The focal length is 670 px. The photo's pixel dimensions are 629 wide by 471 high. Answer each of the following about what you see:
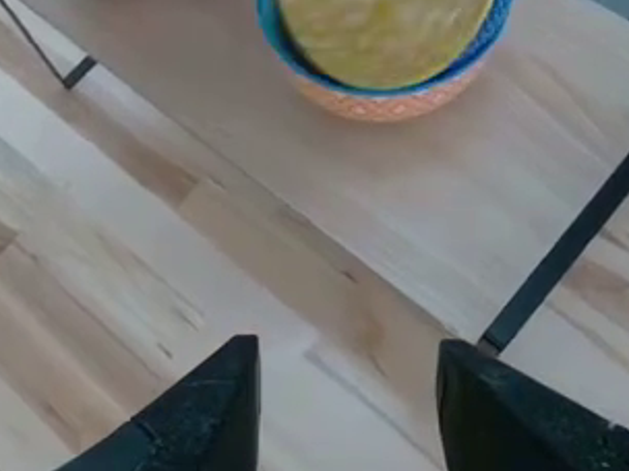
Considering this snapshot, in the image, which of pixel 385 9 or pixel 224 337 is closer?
pixel 385 9

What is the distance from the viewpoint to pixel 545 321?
465 mm

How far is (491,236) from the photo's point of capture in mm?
332

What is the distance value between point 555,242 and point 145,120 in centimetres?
35.3

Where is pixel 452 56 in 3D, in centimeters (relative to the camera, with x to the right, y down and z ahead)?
(6.0, -7.9, 30.0)

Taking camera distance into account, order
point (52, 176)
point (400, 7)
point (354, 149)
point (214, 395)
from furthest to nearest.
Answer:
point (52, 176) > point (354, 149) > point (400, 7) > point (214, 395)

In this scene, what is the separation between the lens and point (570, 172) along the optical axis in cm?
33.9

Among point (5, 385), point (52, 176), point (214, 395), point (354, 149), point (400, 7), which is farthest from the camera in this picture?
point (52, 176)

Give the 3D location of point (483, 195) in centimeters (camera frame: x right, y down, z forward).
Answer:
(8.4, -2.0, 34.0)

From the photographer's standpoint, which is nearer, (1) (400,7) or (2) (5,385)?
(1) (400,7)

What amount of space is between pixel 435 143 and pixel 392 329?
6.48 inches

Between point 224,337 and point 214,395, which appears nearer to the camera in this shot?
point 214,395

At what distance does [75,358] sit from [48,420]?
0.153 feet

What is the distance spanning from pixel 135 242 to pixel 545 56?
0.32 meters

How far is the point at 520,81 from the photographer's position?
0.36 metres

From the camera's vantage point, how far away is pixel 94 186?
1.746 ft

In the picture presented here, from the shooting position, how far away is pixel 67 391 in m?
0.47

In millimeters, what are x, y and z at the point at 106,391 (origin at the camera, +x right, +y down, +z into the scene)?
(-148, 111, 471)

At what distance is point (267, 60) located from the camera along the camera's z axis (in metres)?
0.38

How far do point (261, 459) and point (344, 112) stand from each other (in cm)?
24.1

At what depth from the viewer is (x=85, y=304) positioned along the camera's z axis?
0.50 meters

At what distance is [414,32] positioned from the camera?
0.30m

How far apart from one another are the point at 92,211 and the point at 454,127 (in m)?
0.30
